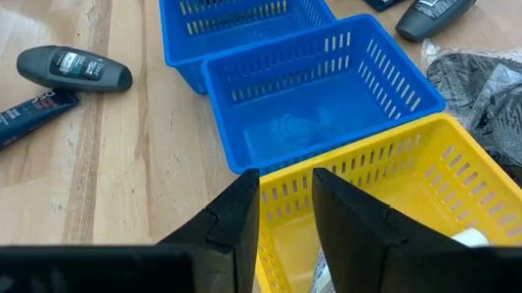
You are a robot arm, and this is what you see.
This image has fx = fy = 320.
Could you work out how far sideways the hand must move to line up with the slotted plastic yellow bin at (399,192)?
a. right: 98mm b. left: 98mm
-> a
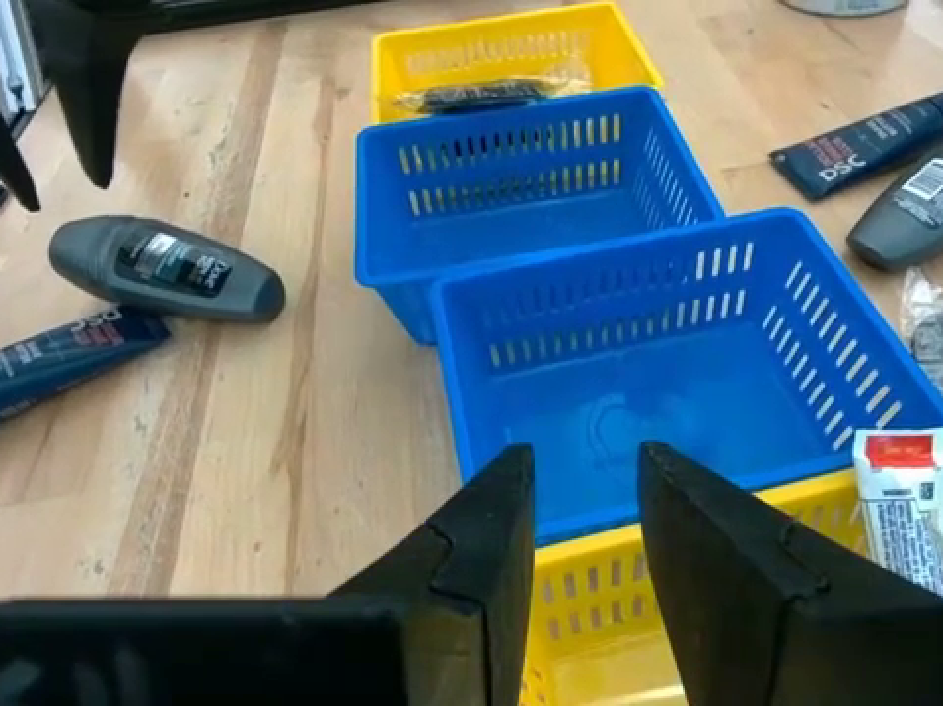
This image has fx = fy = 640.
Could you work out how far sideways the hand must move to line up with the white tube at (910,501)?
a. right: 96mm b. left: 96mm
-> a
